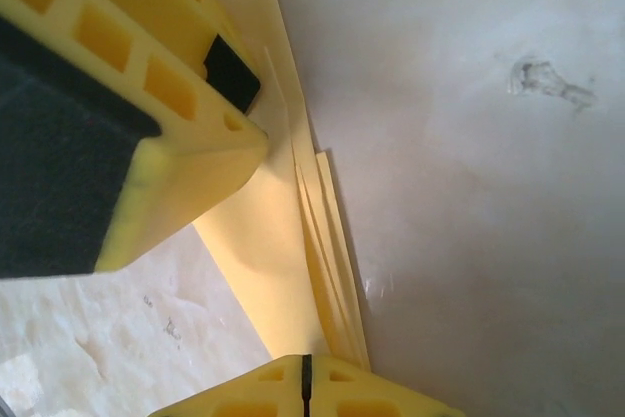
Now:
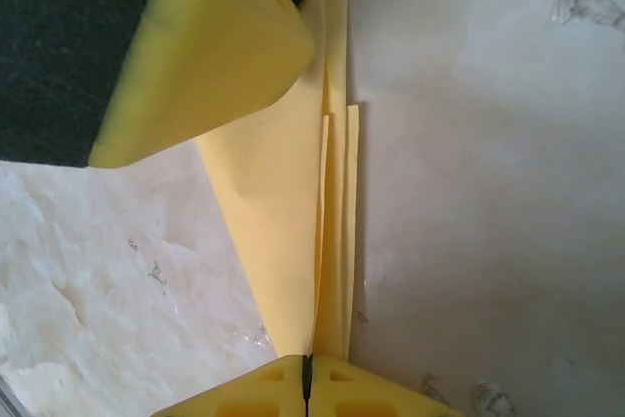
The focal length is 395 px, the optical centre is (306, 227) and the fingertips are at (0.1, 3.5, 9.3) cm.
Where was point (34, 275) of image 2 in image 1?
[58, 331]
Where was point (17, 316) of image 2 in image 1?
[43, 371]
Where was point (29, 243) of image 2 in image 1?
[53, 301]
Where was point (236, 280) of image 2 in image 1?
[245, 334]
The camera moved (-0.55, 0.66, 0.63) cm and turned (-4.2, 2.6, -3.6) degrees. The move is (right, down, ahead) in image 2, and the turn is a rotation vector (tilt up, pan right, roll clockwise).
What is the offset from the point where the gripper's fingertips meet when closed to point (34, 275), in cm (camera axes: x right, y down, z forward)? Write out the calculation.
Match in image 1: (58, 331)
Lens distortion: small
Corrected for the turn = (58, 331) rotated by (4.2, -2.6, 3.6) degrees = (31, 287)
Disparity in y = 287 - 275 = 12 px
Pixels from centre = 287 - 227 = 60 px
Depth = (focal length * move down - pixels from centre * move ahead) / disparity = (395 * 0.66 - 60 * 0.63) / 12 = (260.7 - 37.8) / 12 = 222.9 / 12 = 18.6 cm
Right of the camera ≈ -13.0 cm
Down from the camera ≈ 2.3 cm
From the fingertips = (right, down, depth) - fingertips = (-13.0, 2.3, 18.6) - (0.1, 3.5, 9.3) = (-13.1, -1.2, 9.3) cm
Between the fingers? no
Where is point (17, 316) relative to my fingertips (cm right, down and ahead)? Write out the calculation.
Match in image 1: (43, 371)
Lens distortion: small
Corrected for the turn = (43, 371) rotated by (4.2, -2.6, 3.6) degrees = (15, 326)
Disparity in y = 326 - 316 = 10 px
Pixels from centre = 326 - 227 = 99 px
Depth = (focal length * move down - pixels from centre * move ahead) / disparity = (395 * 0.66 - 99 * 0.63) / 10 = (260.7 - 62.37) / 10 = 198.33 / 10 = 19.8 cm
Right of the camera ≈ -14.7 cm
Down from the camera ≈ 4.6 cm
From the fingertips = (right, down, depth) - fingertips = (-14.7, 4.6, 19.8) - (0.1, 3.5, 9.3) = (-14.8, 1.1, 10.5) cm
Between the fingers? no
